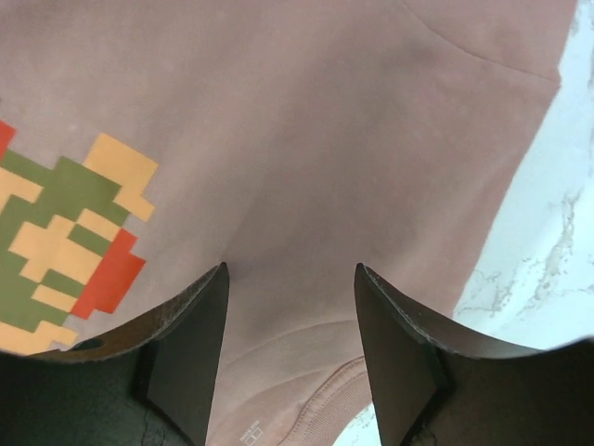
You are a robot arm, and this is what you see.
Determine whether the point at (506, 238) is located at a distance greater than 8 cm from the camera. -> Yes.
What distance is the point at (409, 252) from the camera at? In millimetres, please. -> Maybe 177 mm.
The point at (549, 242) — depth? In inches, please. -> Approximately 7.9 in.
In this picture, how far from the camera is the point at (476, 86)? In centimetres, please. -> It's 15.7 cm away.
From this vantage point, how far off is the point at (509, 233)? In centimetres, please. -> It's roughly 19.1 cm from the lens.
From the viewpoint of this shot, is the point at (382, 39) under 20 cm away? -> Yes.
